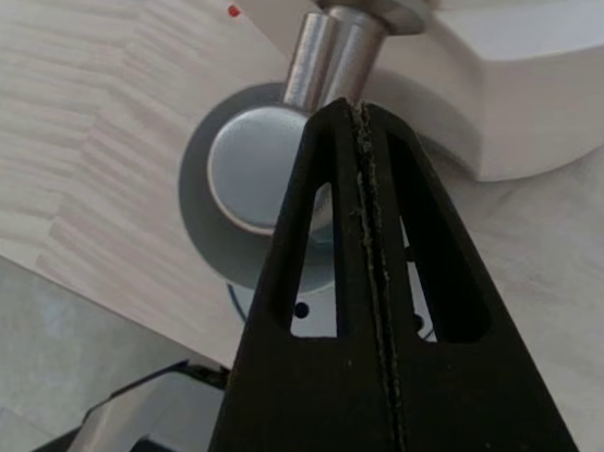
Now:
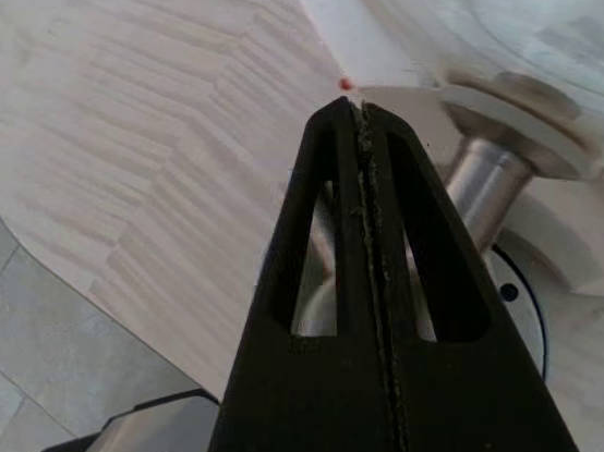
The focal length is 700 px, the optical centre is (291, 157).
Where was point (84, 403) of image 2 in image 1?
[62, 404]
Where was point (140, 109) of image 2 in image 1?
[57, 85]
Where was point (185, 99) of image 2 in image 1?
[100, 68]
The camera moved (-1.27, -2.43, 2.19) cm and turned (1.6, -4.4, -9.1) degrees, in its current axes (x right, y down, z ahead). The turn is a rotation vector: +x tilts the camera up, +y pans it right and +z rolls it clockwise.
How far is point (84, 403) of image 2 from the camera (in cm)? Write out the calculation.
Match in image 1: (62, 404)
Lens distortion: small
Without the rotation = (62, 404) rotated by (-1.6, 4.4, 9.1) degrees = (81, 385)
Parallax in y = 385 − 403 = -18 px
Pixels from centre = 385 − 157 = 228 px
Depth = (focal length × move down − pixels from centre × move ahead) / parallax = (700 × (-2.43) − 228 × 2.19) / (-18) = (-1701 − 499.32) / (-18) = -2200.32 / (-18) = 122.2 cm
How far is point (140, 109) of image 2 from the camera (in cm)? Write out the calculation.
Match in image 1: (57, 85)
Lens distortion: small
Without the rotation = (57, 85) rotated by (-1.6, 4.4, 9.1) degrees = (128, 75)
Parallax in y = 75 − 109 = -34 px
Pixels from centre = 75 − 157 = -82 px
Depth = (focal length × move down − pixels from centre × move ahead) / parallax = (700 × (-2.43) − (-82) × 2.19) / (-34) = (-1701 − (-179.58)) / (-34) = -1521.42 / (-34) = 44.7 cm
